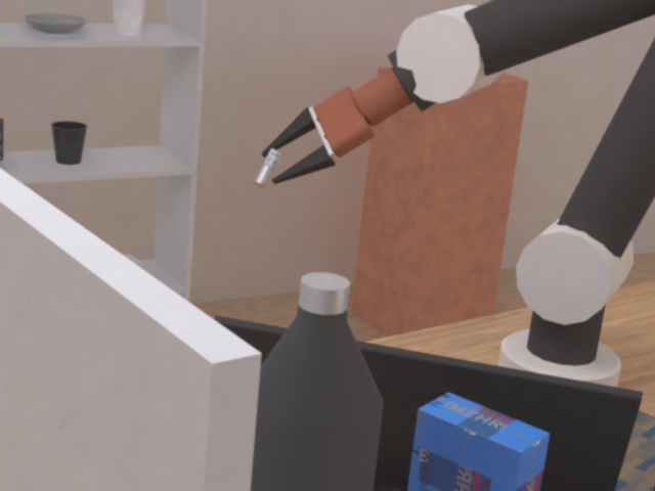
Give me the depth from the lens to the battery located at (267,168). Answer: 147 centimetres.
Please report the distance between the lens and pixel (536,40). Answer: 132 centimetres.
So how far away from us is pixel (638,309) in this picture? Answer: 162 centimetres.
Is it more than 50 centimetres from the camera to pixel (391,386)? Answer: Yes.
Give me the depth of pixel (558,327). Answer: 132 centimetres.
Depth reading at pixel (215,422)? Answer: 42 centimetres.
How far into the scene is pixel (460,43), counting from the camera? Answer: 137 centimetres.
